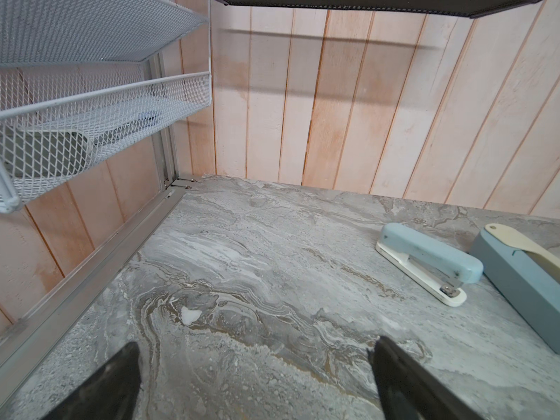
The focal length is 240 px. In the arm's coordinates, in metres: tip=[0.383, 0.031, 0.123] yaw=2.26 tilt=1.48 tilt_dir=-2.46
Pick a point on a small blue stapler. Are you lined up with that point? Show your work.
Small blue stapler: at (429, 261)
Where the gripper would land if it went straight down: below the picture
Error right in the picture ≈ 0.192 m
Error up in the picture ≈ 0.139 m
Picture right, in the arm's axes = (cos(yaw), sin(yaw)) = (cos(2.26), sin(2.26)) = (-0.636, 0.772)
Picture up, in the arm's axes = (-sin(yaw), cos(yaw)) = (-0.772, -0.636)
Move = error right × picture right + error up × picture up = 0.192 × (-0.636, 0.772) + 0.139 × (-0.772, -0.636) = (-0.229, 0.060) m
Goal = tip + move = (0.383, 0.031) + (-0.229, 0.060) = (0.154, 0.091) m
Length of the move = √((-0.229)² + 0.060²) = 0.237 m
Lined up (within 0.02 m)? 0.237 ≥ 0.02, so no
